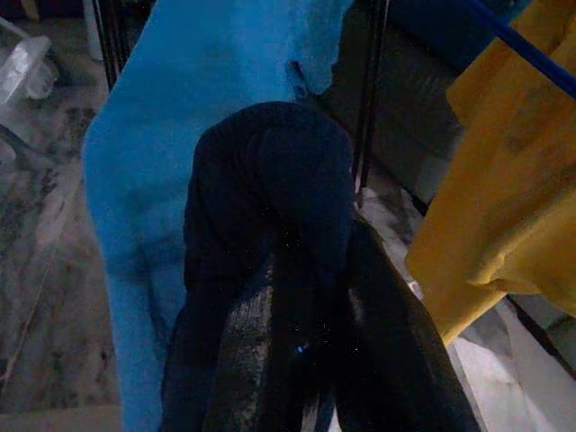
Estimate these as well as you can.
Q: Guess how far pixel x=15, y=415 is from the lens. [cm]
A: Depth: 58.9cm.
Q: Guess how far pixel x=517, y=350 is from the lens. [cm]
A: Depth: 83.5cm.
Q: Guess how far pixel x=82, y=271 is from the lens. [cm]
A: Depth: 76.9cm.
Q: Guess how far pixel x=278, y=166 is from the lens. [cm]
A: Depth: 8.0cm.
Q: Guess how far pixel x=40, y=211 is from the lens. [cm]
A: Depth: 83.8cm.
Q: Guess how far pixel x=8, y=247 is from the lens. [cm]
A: Depth: 77.6cm.
